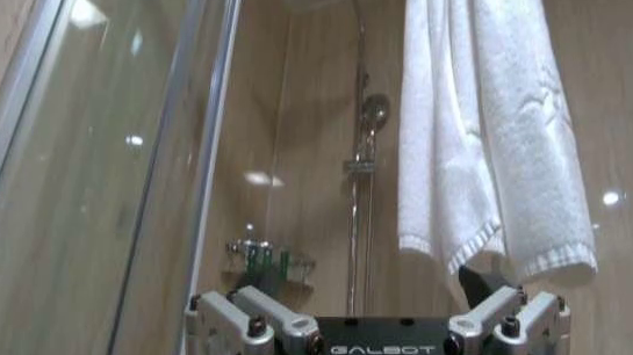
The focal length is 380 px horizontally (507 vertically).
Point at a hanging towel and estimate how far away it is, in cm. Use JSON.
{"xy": [486, 88], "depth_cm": 52.9}
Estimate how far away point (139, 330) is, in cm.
43.5
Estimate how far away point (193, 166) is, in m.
0.494
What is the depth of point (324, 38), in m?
1.498
